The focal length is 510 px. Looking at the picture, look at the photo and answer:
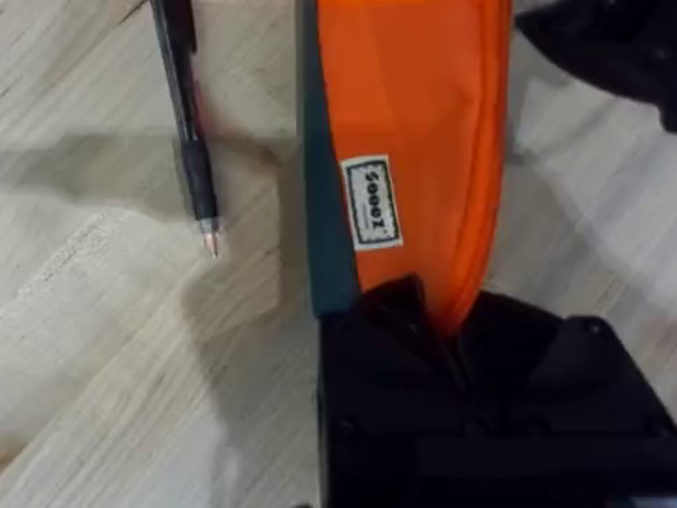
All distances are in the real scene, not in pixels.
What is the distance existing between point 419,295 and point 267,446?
4.68 inches

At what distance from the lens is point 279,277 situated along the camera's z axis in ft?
0.79

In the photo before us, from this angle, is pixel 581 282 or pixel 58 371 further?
pixel 581 282

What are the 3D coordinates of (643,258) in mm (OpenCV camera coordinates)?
(176, 3, 307)

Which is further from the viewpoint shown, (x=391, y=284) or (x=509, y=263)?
(x=509, y=263)

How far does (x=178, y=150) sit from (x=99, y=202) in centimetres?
4.1

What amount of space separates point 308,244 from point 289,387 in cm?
7.0

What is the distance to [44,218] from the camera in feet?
0.69

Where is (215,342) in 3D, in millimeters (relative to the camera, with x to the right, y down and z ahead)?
(-57, 40, 232)

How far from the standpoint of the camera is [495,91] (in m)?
0.17

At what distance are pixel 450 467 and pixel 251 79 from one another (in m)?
0.19

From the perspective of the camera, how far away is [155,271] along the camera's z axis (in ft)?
0.73

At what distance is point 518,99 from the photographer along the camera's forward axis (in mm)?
278

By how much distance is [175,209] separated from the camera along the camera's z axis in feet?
0.74

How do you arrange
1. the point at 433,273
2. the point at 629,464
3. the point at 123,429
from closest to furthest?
the point at 629,464, the point at 433,273, the point at 123,429

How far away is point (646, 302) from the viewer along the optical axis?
309mm

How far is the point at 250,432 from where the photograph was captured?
238mm
